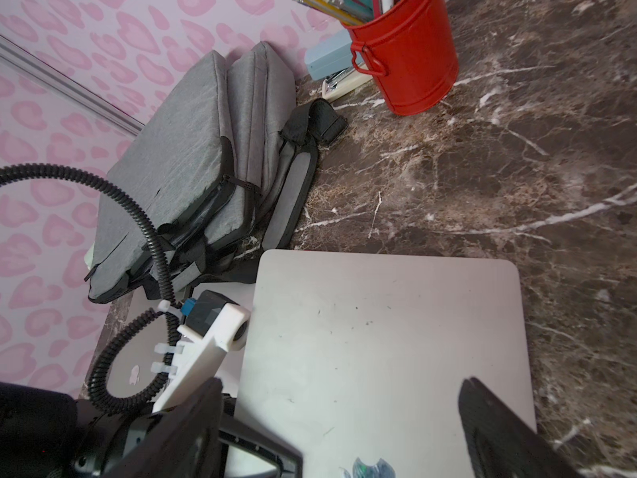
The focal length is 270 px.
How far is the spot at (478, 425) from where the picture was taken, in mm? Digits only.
79

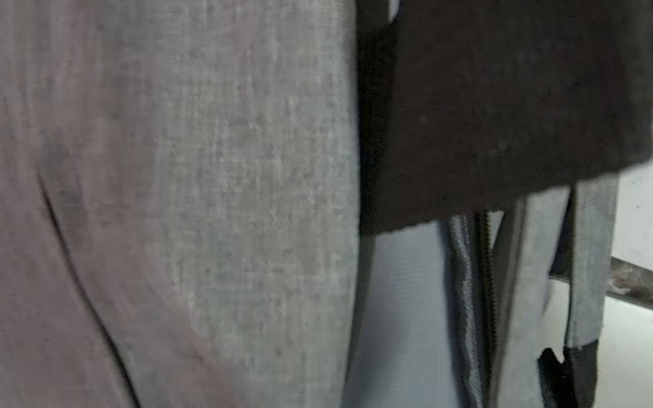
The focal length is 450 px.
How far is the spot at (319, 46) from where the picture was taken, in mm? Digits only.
66

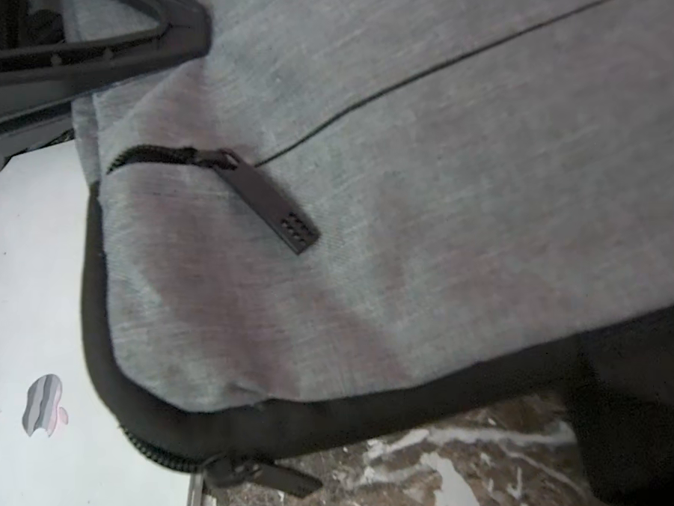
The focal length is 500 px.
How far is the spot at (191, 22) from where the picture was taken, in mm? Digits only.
161

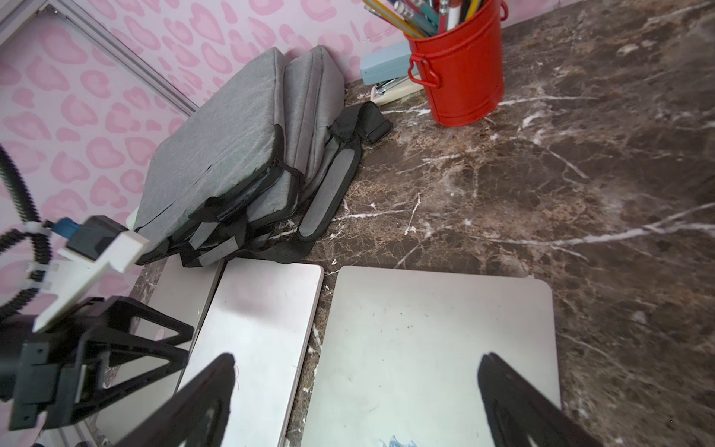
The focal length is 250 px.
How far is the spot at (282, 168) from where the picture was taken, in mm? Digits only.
358

